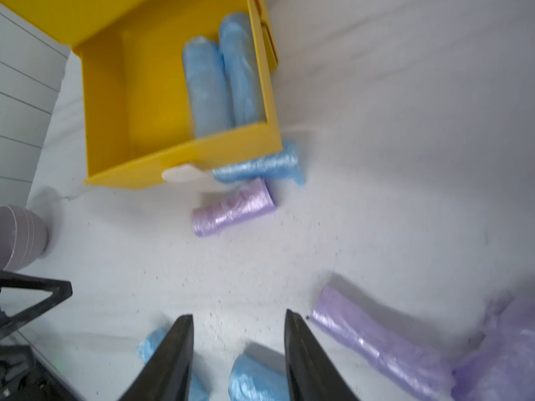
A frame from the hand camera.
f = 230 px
* **depth of the lilac roll at (250, 203):** 10 inches
* **the light blue crinkly plastic roll at (209, 94) approach depth from the jaw tips:** 7 inches
* **TCP delta to the yellow plastic drawer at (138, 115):** 5 inches to the left, then 2 inches up, then 9 inches forward
